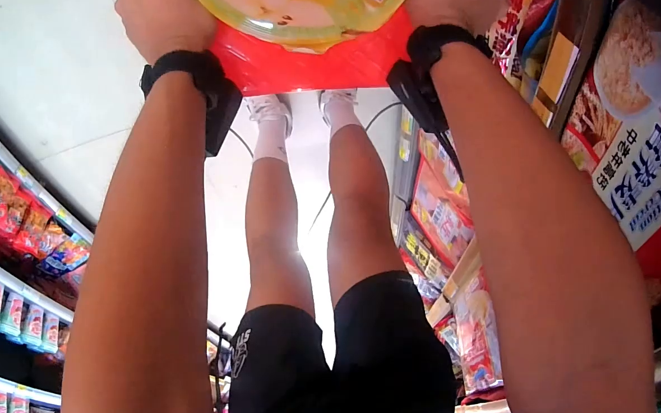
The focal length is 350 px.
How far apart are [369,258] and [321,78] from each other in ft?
0.862

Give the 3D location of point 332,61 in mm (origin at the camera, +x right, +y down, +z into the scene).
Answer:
(5, -130, 291)

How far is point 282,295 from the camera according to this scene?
60.0cm

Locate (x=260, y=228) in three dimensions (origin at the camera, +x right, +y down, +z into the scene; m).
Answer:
(-0.140, 0.044, 0.684)

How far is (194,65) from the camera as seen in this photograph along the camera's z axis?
0.699 ft

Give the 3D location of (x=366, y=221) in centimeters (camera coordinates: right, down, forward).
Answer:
(5.3, 2.2, 50.8)

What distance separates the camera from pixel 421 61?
0.780 feet

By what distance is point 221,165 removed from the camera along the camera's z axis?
3.924 ft

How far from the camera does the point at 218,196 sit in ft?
3.853

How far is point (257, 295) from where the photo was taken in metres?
0.589

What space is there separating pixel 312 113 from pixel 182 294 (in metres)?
0.817

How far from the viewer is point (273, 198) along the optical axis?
71.8cm

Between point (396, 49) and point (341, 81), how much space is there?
0.197ft

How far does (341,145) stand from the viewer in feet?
2.293

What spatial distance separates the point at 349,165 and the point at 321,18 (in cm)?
41.2

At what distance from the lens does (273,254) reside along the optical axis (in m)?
0.656
